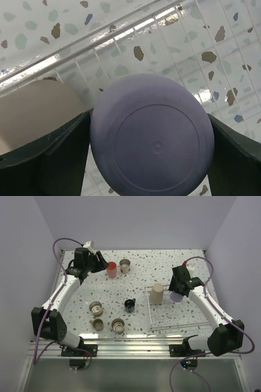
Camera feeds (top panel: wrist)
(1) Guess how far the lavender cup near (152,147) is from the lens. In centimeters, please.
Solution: About 10.6 centimetres from the camera.
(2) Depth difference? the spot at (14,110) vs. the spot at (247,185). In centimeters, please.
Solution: 11.6 centimetres more distance.
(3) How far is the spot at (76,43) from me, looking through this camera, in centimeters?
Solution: The spot at (76,43) sits about 31.2 centimetres away.
